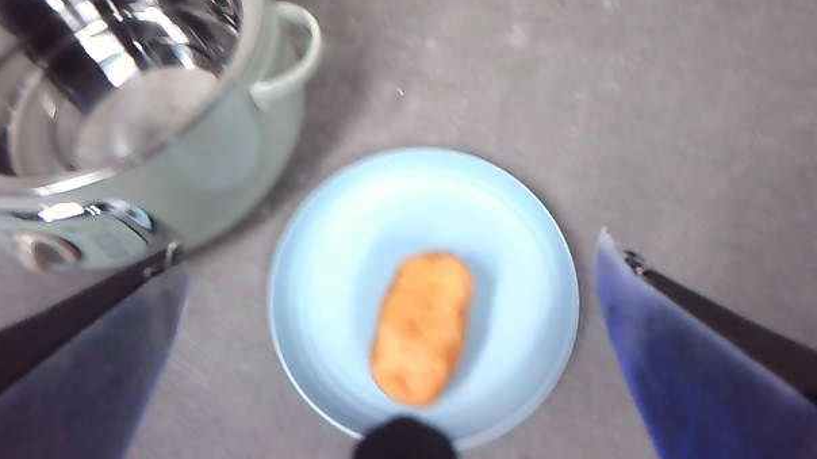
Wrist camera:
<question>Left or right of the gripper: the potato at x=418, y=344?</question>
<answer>right</answer>
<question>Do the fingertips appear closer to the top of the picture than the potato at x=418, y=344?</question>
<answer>yes</answer>
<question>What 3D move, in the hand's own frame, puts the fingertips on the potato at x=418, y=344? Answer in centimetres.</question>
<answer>1.4 to the right / 16.0 down / 16.7 forward</answer>
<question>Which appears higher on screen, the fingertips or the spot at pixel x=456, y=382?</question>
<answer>the fingertips</answer>
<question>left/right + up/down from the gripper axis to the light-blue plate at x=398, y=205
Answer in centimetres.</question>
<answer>0.3 to the right / 13.1 down</answer>
